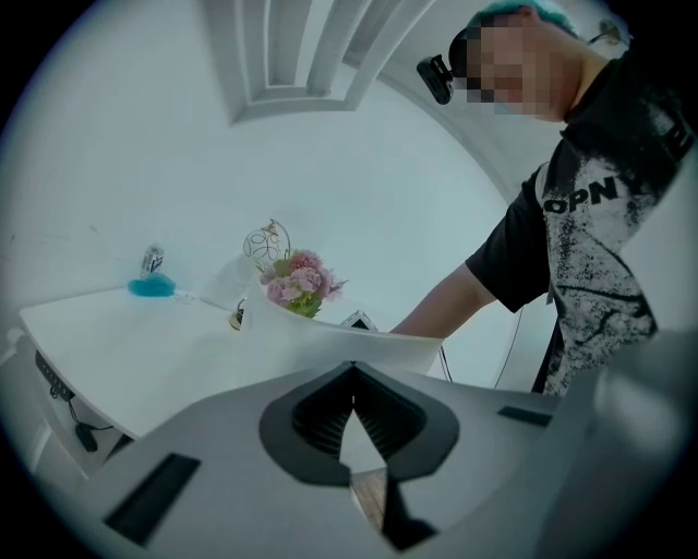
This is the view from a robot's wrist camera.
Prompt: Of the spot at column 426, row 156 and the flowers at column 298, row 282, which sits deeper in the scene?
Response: spot at column 426, row 156

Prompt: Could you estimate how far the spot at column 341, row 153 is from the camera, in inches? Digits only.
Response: 28.0

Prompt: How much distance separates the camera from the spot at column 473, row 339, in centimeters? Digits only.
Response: 119.5

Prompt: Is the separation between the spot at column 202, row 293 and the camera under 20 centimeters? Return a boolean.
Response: false

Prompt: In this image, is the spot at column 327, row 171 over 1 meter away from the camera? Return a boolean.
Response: false

